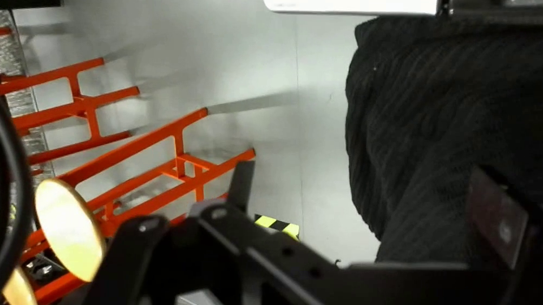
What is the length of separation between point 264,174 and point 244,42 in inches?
21.80

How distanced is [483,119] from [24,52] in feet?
9.516

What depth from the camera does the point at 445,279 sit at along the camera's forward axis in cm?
9.1

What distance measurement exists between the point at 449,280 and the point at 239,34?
1.491m

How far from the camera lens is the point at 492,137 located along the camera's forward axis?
0.189 metres

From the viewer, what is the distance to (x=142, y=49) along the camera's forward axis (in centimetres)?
184.7

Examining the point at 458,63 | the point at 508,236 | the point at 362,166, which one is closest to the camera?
the point at 508,236

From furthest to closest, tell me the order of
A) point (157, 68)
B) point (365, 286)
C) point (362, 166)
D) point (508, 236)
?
point (157, 68)
point (362, 166)
point (508, 236)
point (365, 286)

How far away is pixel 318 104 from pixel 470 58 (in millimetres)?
1213

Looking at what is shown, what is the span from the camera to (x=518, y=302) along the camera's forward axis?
7.3 cm

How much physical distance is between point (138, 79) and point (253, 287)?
1.989 m

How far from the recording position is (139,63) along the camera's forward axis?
1.893 meters

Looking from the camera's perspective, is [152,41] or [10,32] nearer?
[152,41]

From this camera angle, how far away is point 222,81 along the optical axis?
64.16 inches

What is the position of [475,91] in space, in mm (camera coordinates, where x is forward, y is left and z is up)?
(201, -107, 32)

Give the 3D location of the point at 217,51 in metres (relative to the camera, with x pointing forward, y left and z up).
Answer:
(1.586, 0.214, 0.405)

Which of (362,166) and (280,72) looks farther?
(280,72)

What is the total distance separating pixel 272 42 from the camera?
1.424m

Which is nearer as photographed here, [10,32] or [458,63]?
[458,63]

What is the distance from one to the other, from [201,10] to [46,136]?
5.641 ft

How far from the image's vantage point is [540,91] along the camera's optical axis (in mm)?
184

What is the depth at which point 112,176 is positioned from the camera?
2.446m

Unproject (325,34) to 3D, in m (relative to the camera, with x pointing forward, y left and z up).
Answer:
(1.295, -0.178, 0.391)
